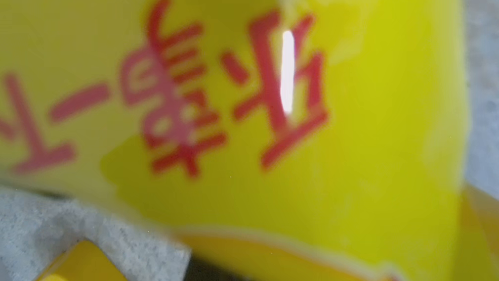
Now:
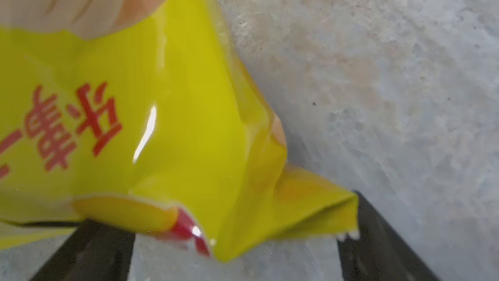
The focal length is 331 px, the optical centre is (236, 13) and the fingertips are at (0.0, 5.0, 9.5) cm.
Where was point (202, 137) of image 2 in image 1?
[424, 145]
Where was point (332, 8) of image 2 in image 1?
out of view
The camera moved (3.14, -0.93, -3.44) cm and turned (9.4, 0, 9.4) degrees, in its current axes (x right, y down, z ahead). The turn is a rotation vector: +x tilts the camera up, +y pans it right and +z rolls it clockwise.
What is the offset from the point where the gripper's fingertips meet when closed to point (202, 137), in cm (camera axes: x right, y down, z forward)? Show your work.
In image 1: (424, 145)
Lens distortion: small
Without the rotation = (424, 145) rotated by (-9.4, 0, -9.4) degrees = (463, 176)
Shift in x = 463 - 202 = 261 px
Pixels from centre = 463 - 236 = 227 px
Depth = (focal length × move right - pixels from centre × move ahead) / shift = (331 × 3.14 - 227 × (-3.44)) / 261 = (1039.34 - (-780.88)) / 261 = 1820.22 / 261 = 7.0 cm
Right of the camera ≈ -0.7 cm
Down from the camera ≈ 2.4 cm
From the fingertips = (right, down, depth) - fingertips = (-0.7, 2.4, 7.0) - (0.0, 5.0, 9.5) = (-0.7, -2.6, -2.5) cm
Would the fingertips close on that exact spot? no
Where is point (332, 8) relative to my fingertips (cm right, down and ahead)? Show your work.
In image 1: out of view, so can't triangulate
Estimated depth ≈ 10.5 cm
Right of the camera = (x - centre x) × depth / focal length = (332 - 236) × 10.5 / 331 = 3.0 cm
Down from the camera = (y - centre y) × depth / focal length = (8 - 13) × 10.5 / 331 = -0.2 cm
From the fingertips = (right, down, depth) - fingertips = (3.0, -0.2, 10.5) - (0.0, 5.0, 9.5) = (3.0, -5.2, 1.0) cm
Would the fingertips close on that exact spot? no
